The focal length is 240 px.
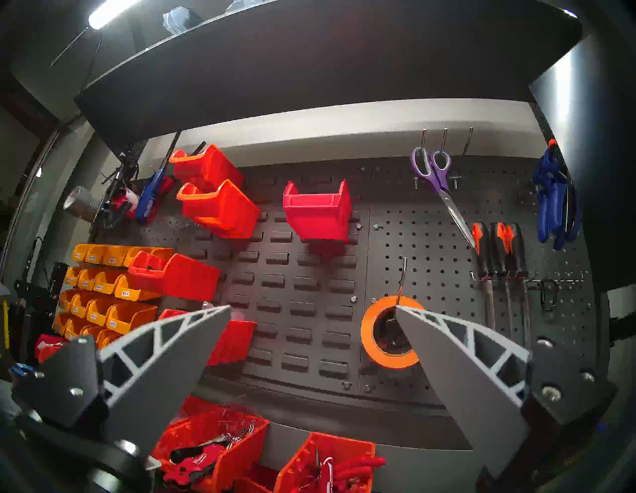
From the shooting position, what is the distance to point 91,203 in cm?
65.3

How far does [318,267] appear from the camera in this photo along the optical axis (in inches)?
19.60

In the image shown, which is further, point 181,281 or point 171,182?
point 171,182

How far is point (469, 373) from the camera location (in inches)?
2.44

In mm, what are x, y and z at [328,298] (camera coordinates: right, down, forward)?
(28, 105, 469)

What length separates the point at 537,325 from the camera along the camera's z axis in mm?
348

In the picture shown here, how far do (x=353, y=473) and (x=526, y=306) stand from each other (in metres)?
0.378

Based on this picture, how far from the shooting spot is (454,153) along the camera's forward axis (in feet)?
2.087

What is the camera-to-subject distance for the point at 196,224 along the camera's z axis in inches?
24.72

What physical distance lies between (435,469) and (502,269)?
340mm

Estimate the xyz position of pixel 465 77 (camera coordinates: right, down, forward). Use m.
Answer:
(0.354, -0.390, 0.484)

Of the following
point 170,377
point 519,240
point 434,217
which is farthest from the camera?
point 434,217

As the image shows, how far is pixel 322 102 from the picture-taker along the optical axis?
0.624 meters

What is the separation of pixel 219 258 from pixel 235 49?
0.498 metres

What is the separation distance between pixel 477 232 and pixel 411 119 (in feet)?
1.574

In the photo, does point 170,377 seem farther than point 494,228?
No

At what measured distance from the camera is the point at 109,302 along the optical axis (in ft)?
1.886
